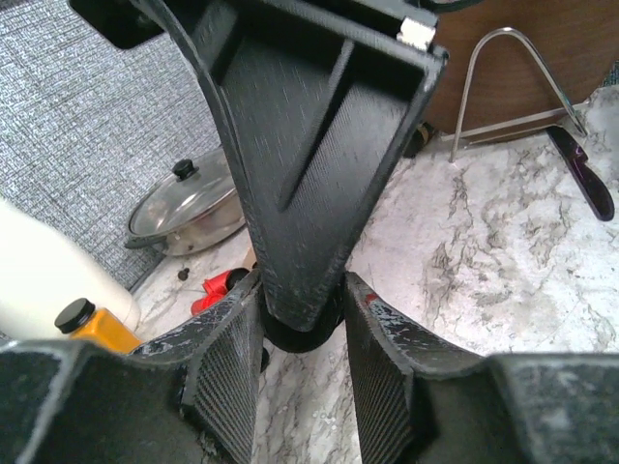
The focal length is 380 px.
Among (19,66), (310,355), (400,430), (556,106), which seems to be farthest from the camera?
(19,66)

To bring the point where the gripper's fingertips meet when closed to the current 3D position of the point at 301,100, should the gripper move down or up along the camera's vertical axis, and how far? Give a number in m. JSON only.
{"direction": "up", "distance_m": 0.055}

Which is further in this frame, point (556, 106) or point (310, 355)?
point (556, 106)

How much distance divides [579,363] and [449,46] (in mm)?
493

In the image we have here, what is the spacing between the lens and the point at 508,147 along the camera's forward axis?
49.7cm

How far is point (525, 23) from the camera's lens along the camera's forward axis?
404 mm

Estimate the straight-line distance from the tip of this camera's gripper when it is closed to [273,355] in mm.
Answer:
271

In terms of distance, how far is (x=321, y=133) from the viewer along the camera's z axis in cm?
10.3

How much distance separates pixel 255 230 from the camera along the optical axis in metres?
0.111

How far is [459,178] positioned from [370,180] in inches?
16.95

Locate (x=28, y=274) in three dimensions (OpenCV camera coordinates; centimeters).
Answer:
(-33.3, 4.8, 44.4)

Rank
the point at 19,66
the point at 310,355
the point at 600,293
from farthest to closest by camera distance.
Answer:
the point at 19,66, the point at 310,355, the point at 600,293

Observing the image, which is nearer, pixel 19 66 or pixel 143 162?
pixel 19 66

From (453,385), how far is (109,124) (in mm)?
776

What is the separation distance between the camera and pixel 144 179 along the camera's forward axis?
0.741 meters

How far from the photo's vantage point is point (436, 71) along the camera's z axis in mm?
90

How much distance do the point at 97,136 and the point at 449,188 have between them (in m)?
0.595

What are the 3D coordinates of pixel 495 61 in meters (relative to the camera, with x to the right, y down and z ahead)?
(0.219, -0.202, 0.441)

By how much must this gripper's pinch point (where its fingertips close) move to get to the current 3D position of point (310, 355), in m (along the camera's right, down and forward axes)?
(0.008, 0.103, 0.225)

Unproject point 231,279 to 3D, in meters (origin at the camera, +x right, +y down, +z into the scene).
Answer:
(-0.098, 0.059, 0.480)

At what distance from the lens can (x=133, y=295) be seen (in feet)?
2.050

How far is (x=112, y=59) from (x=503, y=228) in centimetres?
70.7

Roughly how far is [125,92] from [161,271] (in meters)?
0.348

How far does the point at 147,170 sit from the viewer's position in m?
0.745

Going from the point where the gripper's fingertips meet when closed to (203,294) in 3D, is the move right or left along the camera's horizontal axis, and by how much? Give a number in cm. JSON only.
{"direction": "left", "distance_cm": 14.4}

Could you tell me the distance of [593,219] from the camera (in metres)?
0.354

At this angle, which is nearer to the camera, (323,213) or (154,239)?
(323,213)
